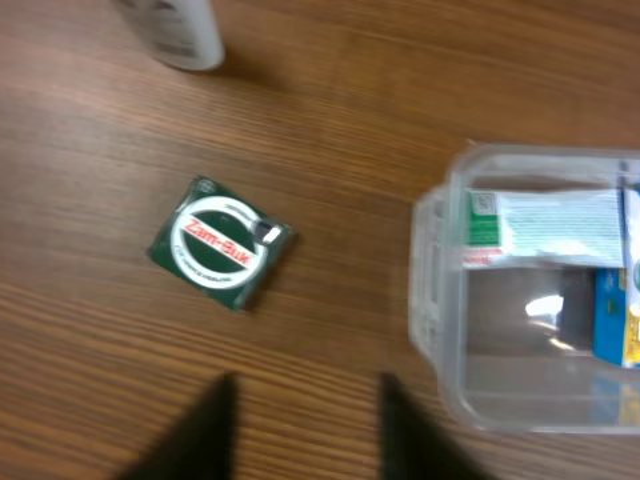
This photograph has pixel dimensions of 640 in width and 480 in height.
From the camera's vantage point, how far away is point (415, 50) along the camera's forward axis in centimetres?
30.0

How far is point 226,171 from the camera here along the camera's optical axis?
0.951 feet

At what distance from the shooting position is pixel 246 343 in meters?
0.29

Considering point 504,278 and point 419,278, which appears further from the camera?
point 504,278

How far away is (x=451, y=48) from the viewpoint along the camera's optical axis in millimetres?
302

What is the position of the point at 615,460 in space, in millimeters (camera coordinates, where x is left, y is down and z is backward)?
(-207, 155, -304)

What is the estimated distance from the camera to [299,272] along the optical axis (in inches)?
11.50

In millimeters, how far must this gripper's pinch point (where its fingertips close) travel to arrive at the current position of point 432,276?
154

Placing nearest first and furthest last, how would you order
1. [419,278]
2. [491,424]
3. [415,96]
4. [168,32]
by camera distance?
[491,424]
[168,32]
[419,278]
[415,96]

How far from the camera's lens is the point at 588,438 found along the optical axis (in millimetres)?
304

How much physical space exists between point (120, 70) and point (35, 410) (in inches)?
9.18

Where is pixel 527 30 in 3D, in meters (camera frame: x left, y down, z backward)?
(-0.146, -0.148, -0.305)

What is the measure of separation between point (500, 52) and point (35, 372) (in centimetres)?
38.4

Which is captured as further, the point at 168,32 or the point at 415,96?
the point at 415,96

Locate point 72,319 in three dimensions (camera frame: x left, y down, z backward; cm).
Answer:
(16.4, 5.3, -28.1)

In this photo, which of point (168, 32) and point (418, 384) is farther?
point (418, 384)

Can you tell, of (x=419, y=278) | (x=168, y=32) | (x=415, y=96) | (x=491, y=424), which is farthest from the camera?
(x=415, y=96)

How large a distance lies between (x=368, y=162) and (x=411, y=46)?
0.09 metres

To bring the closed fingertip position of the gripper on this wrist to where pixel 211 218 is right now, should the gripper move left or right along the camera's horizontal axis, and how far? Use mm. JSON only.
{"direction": "left", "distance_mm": 63}

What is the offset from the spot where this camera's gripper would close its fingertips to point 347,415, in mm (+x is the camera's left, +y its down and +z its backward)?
(-21, 85, -198)

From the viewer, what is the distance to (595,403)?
0.23 meters

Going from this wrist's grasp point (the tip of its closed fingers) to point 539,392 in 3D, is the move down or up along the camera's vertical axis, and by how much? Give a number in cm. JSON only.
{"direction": "down", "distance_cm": 5.1}

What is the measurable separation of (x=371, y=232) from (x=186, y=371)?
0.15 meters

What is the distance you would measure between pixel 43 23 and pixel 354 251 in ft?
0.85

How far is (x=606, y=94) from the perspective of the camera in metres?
0.31

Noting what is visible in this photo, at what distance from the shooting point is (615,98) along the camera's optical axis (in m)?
0.31

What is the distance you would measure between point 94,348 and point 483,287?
0.27 metres
